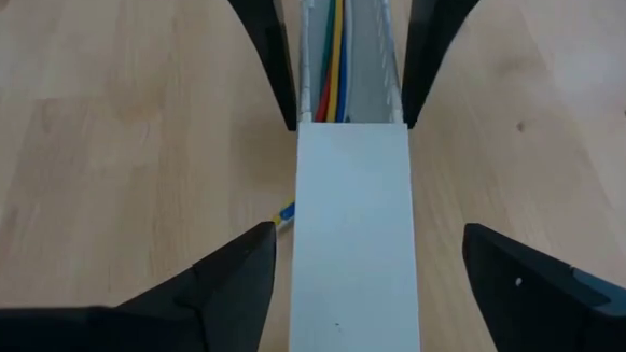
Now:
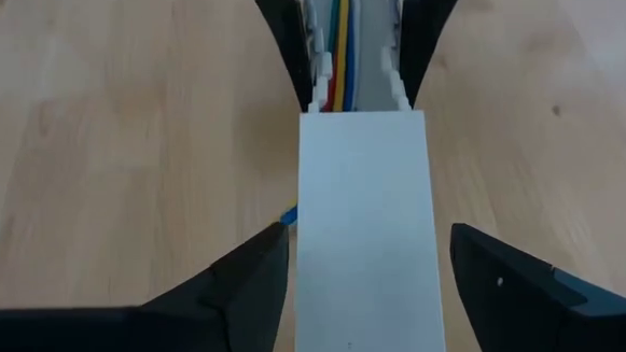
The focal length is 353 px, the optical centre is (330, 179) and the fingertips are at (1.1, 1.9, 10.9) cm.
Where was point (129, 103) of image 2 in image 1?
[130, 107]
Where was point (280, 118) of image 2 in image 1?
[272, 128]
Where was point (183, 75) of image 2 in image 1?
[182, 83]
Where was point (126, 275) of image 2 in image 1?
[125, 268]
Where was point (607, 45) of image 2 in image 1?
[569, 71]
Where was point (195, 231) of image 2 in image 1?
[191, 229]
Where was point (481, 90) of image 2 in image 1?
[455, 108]
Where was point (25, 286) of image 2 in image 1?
[26, 278]
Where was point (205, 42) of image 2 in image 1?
[203, 53]
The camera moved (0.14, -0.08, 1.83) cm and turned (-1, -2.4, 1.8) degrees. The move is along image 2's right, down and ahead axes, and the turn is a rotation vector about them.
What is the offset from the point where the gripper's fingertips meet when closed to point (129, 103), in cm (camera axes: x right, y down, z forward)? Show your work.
In image 1: (130, 107)
Lens distortion: small
With the camera's turn undone = (130, 107) rotated by (1, 2.4, -1.8) degrees = (146, 108)
Parallax in x = 146 - 129 = 17 px
Pixels from centre = 146 - 330 = -184 px
Depth = (focal length * move right - pixels from centre * move ahead) / parallax = (353 * 0.14 - (-184) * 1.83) / 17 = (49.42 - (-336.72)) / 17 = 386.14 / 17 = 22.7 cm
Right of the camera ≈ -13.1 cm
Down from the camera ≈ -4.9 cm
From the fingertips = (right, down, depth) - fingertips = (-13.1, -4.9, 22.7) - (1.1, 1.9, 10.9) = (-14.2, -6.8, 11.8) cm
Between the fingers? no
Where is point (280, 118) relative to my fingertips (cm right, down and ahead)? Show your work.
In image 1: (272, 128)
Lens distortion: small
With the camera's turn undone = (272, 128) rotated by (1, 2.4, -1.8) degrees = (285, 124)
Parallax in y = 124 - 118 = 6 px, too small to triangulate
Depth ≈ 21.6 cm
Right of the camera = (x - centre x) * depth / focal length = (280 - 330) * 21.6 / 353 = -3.1 cm
Down from the camera = (y - centre y) * depth / focal length = (118 - 179) * 21.6 / 353 = -3.7 cm
From the fingertips = (right, down, depth) - fingertips = (-3.1, -3.7, 21.6) - (1.1, 1.9, 10.9) = (-4.2, -5.6, 10.7) cm
Between the fingers? no
